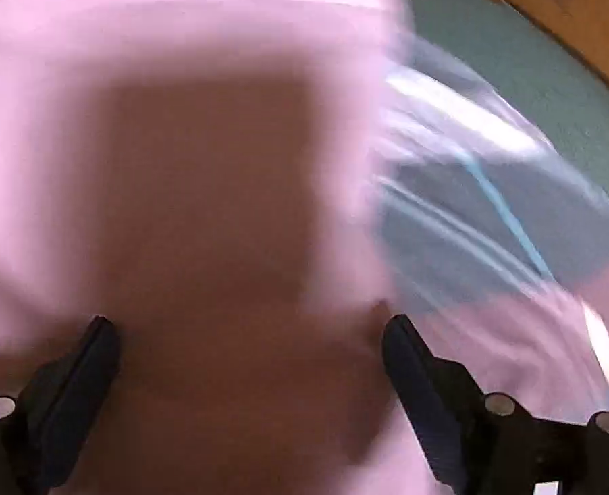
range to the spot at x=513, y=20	33 inches
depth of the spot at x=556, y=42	33 inches
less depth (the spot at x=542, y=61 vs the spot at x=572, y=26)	the spot at x=542, y=61
